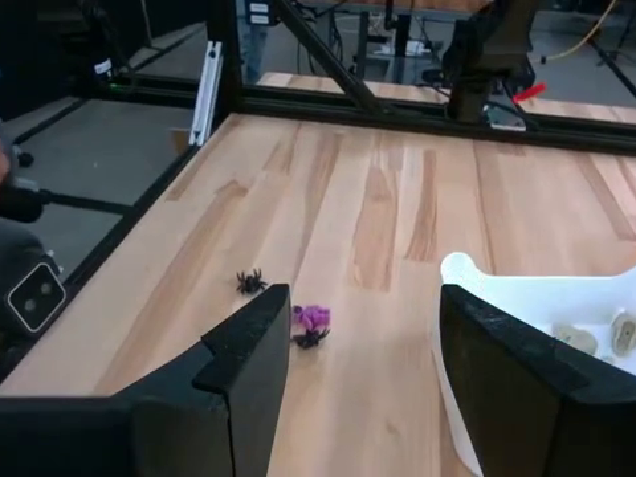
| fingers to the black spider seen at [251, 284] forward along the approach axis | 26 cm. |
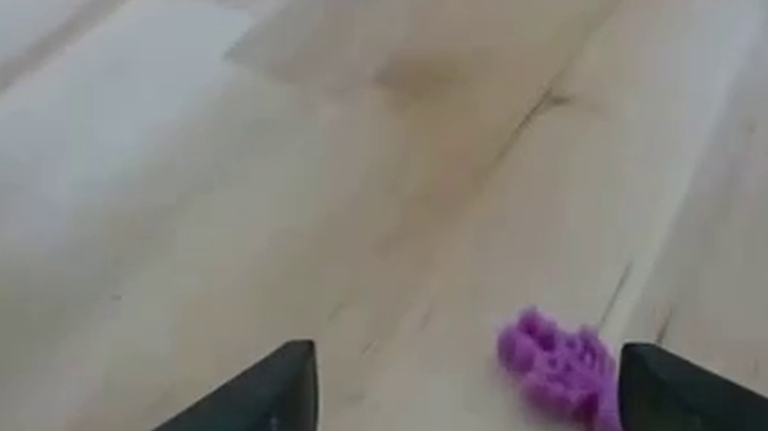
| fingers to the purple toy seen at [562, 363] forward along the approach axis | 3 cm. |
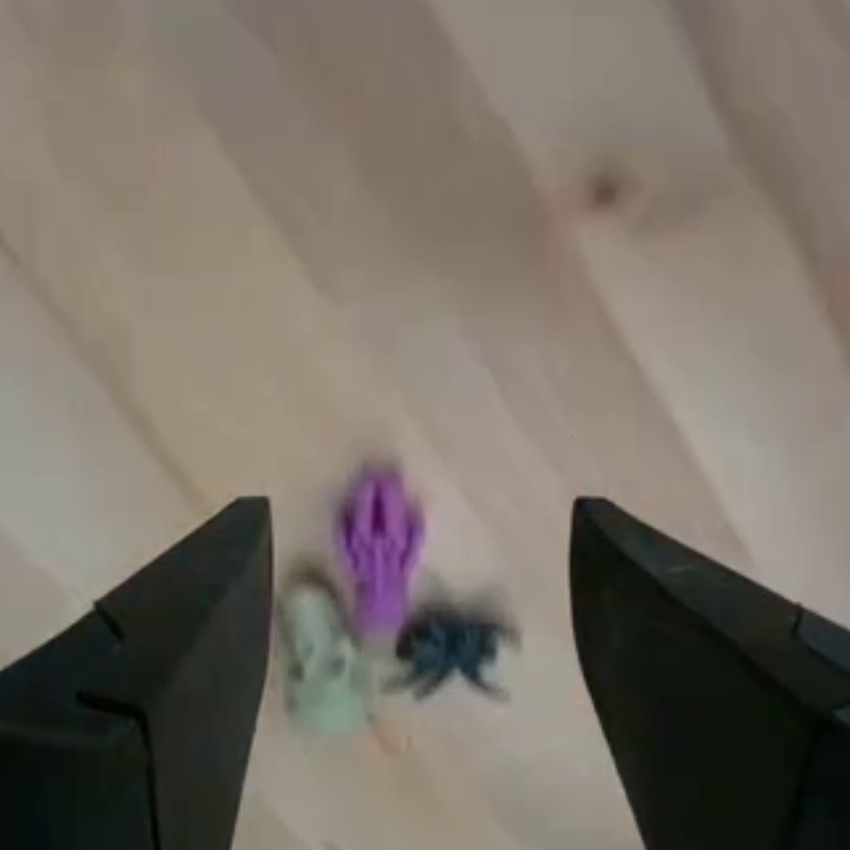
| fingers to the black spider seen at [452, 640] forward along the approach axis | 6 cm. |
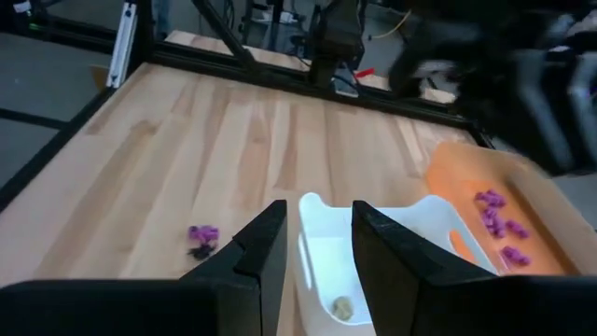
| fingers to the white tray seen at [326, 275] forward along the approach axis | 18 cm. |
